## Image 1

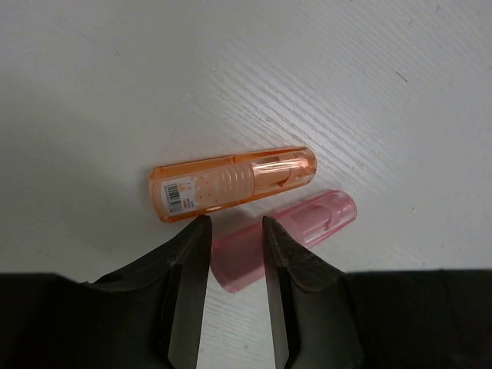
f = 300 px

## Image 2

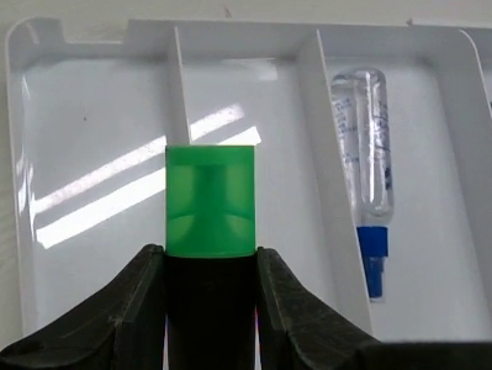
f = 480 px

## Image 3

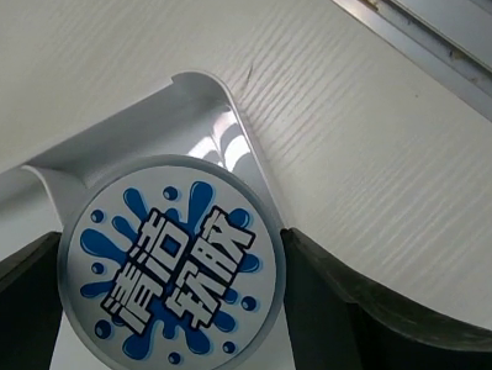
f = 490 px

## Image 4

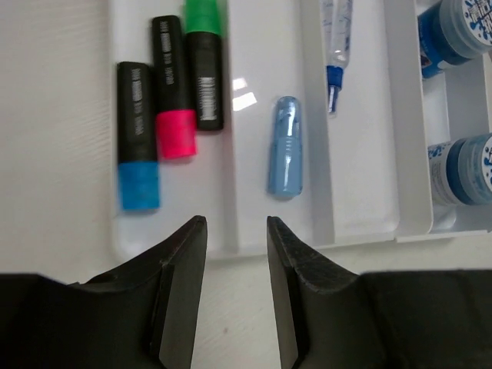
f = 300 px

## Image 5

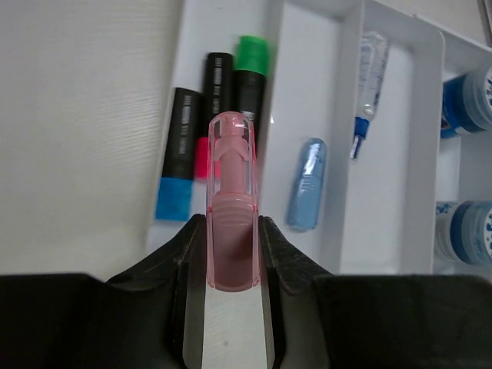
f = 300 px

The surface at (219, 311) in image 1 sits 16.9 centimeters from the camera.
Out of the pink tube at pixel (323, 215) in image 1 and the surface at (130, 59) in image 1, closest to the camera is the surface at (130, 59) in image 1.
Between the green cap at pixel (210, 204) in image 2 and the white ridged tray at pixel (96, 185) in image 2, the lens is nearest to the green cap.
